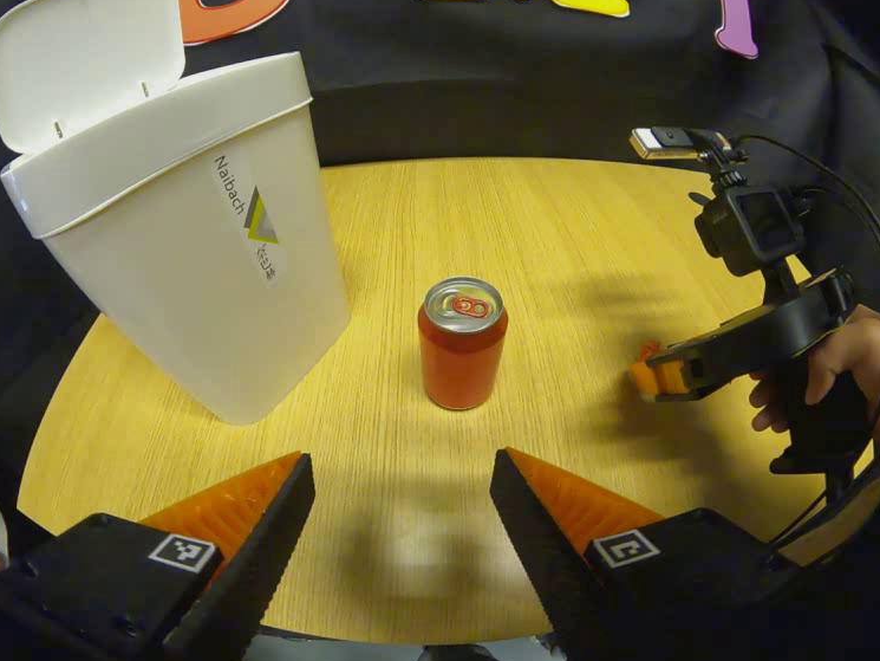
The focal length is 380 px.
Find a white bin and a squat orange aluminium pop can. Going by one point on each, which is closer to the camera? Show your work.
White bin: at (165, 193), depth ~ 15.4 cm
Squat orange aluminium pop can: at (464, 317), depth ~ 22.8 cm
Compare the depths: 15.4 < 22.8
Answer: white bin
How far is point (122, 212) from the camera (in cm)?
13.7
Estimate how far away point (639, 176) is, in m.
0.559
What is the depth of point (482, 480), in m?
0.248
